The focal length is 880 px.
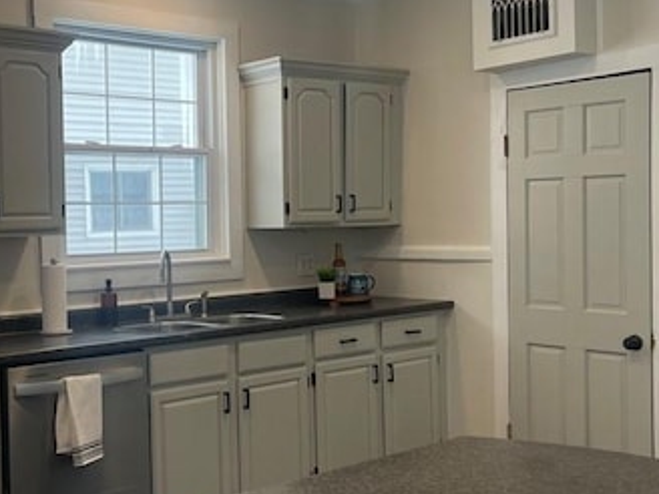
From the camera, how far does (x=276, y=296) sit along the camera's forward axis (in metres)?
4.69

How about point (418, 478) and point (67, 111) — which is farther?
point (67, 111)

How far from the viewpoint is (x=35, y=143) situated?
3.42 meters

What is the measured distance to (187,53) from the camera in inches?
176

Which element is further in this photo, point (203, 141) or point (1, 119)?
point (203, 141)

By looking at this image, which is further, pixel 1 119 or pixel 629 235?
pixel 629 235

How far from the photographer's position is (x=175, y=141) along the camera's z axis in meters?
4.40

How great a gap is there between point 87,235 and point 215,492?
1317 mm

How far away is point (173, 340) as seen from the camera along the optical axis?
3466 millimetres

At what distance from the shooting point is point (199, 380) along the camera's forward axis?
357 cm

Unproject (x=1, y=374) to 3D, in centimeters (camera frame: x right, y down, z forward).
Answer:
(-114, 44, 294)

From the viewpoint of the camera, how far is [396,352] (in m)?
4.45

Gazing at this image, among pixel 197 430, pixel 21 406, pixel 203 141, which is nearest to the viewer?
pixel 21 406

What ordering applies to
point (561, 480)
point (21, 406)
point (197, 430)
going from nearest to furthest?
point (561, 480)
point (21, 406)
point (197, 430)

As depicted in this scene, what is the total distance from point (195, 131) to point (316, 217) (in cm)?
76

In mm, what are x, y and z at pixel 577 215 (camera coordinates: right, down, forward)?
(1116, -141, 4191)

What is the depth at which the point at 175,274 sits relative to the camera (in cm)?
427

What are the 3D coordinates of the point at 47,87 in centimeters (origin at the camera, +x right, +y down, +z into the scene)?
(-114, -65, 346)

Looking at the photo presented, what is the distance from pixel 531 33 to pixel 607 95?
17.5 inches

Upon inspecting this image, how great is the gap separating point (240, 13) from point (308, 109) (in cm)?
64

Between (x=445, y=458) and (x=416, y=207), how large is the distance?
325 cm

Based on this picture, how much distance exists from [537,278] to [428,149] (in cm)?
96

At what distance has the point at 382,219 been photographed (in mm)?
4886
